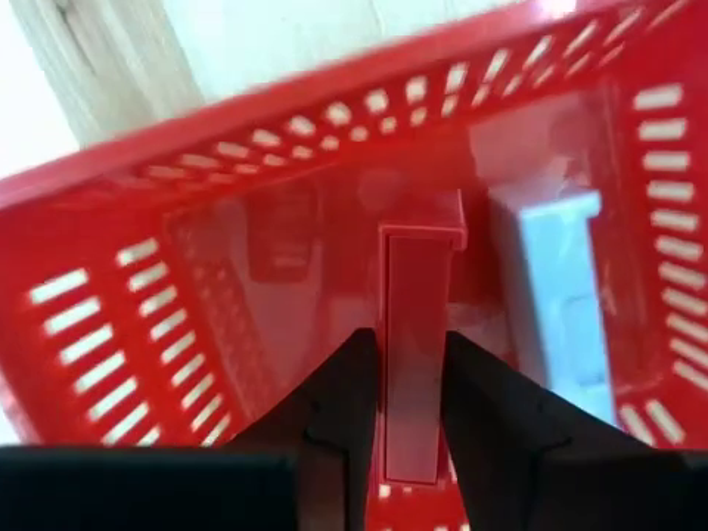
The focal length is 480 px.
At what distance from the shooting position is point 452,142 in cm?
12.4

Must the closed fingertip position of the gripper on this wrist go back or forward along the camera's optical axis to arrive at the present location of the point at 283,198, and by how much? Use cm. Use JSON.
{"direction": "forward", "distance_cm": 2.4}

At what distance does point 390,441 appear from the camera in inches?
3.87

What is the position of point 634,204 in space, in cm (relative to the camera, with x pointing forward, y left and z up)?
(12.3, -7.3, 1.6)

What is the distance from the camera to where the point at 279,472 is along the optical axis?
0.115 ft

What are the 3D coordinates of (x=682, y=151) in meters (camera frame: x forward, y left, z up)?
(0.106, -0.074, 0.026)

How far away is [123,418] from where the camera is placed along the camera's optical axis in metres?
0.11

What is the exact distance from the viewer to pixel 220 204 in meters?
0.14

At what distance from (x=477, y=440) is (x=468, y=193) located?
0.07 meters

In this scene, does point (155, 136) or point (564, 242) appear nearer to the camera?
point (155, 136)

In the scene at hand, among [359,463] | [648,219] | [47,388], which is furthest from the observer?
[648,219]

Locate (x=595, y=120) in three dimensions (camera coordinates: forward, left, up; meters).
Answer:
(0.118, -0.060, 0.036)

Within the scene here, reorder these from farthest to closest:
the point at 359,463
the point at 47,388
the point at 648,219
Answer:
the point at 648,219 > the point at 47,388 > the point at 359,463

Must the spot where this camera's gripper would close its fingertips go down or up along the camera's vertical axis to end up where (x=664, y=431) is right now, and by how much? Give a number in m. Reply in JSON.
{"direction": "down", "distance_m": 0.026}

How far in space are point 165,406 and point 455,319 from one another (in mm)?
82

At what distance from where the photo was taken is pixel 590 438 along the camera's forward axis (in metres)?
0.06

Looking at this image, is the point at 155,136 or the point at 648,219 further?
the point at 648,219

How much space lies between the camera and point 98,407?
10.7 centimetres

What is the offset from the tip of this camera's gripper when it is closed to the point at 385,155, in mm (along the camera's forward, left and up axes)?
(18, 4, 48)

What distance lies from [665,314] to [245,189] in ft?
0.39

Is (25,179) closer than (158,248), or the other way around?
(25,179)

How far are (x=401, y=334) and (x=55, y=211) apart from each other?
7.2 cm

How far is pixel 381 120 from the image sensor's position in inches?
4.04

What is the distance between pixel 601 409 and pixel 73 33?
16.1 centimetres

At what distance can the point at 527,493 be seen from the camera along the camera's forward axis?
60 millimetres

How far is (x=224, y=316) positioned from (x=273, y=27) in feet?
0.27

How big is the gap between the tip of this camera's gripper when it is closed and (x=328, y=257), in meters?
0.04
